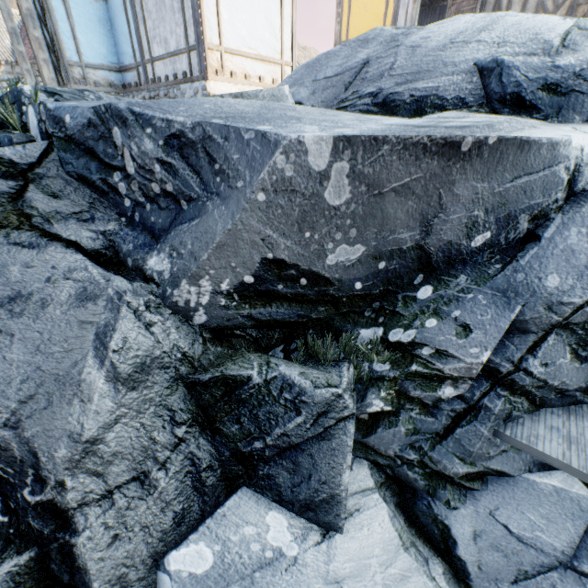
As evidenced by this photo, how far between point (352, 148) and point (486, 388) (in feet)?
10.0

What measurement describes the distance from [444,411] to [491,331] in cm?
122

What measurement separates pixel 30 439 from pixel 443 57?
6299mm

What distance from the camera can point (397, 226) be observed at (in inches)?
112

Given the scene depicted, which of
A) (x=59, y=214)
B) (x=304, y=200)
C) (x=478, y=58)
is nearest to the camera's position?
(x=304, y=200)

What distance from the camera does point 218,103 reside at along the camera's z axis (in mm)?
2889

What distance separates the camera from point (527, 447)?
3307 millimetres

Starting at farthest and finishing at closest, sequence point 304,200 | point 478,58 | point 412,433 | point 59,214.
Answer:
point 478,58 > point 412,433 > point 59,214 > point 304,200

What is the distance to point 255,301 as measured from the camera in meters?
3.18

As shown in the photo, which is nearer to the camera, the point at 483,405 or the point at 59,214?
the point at 59,214

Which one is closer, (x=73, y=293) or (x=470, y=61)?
(x=73, y=293)

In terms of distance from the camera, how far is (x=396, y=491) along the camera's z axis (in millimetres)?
4086

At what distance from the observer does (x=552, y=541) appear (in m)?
3.61

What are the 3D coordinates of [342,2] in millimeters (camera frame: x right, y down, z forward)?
(2152, -13015, 13117)

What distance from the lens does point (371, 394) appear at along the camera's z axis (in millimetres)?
3330

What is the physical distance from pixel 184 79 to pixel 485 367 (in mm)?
8878

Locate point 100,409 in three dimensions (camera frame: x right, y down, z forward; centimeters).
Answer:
(-163, 97, 248)

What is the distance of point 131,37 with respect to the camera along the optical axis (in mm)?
8391

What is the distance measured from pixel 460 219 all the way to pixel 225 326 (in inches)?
105

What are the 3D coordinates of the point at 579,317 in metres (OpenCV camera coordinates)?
(2.90, 0.24, 2.99)

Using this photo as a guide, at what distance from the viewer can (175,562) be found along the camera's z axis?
8.40 feet

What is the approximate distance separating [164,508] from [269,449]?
3.54 ft

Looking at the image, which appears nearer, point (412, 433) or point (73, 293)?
point (73, 293)
